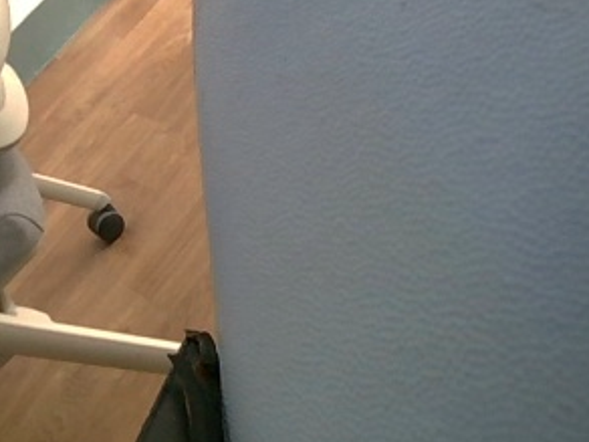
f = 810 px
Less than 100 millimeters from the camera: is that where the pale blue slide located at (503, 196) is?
Yes
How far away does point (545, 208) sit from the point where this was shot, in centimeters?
6.6 centimeters
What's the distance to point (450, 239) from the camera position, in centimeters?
6.7 centimeters
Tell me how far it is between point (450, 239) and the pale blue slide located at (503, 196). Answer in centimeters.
0.5 centimeters
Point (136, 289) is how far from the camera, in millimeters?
1086 millimeters
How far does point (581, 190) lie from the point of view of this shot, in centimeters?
6.6 centimeters
